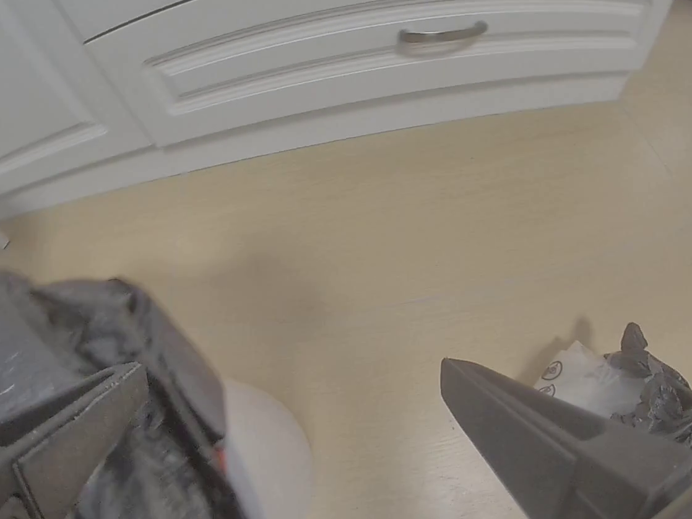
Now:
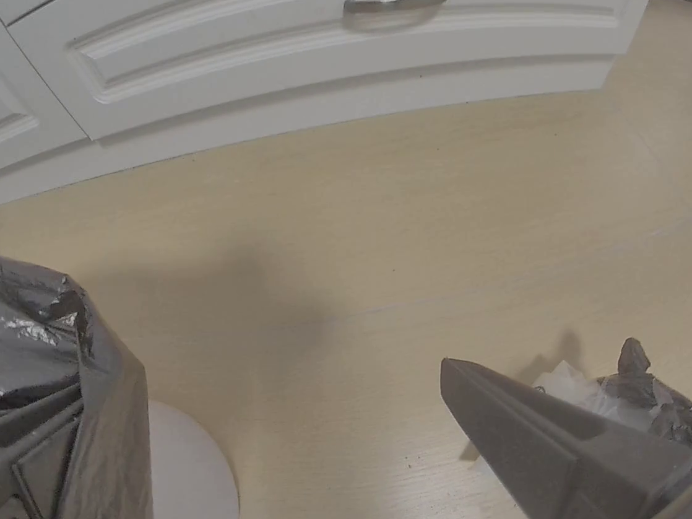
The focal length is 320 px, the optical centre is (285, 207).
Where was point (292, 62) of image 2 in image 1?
[349, 81]
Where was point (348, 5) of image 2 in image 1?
[402, 34]
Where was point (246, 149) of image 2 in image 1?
[300, 155]
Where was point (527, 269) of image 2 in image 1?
[548, 265]
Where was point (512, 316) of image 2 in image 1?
[534, 304]
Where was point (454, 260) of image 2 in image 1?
[487, 256]
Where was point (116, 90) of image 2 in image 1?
[186, 103]
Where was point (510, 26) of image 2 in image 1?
[538, 50]
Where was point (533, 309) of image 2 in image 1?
[552, 299]
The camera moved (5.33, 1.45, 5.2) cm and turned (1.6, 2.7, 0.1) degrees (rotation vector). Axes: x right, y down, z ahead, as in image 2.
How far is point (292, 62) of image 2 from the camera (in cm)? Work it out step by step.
Same point in image 1: (349, 81)
Lens distortion: too large to triangulate
Estimated depth ≈ 33.3 cm
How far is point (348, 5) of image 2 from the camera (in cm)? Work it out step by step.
Same point in image 1: (402, 34)
Lens distortion: too large to triangulate
Estimated depth ≈ 28.1 cm
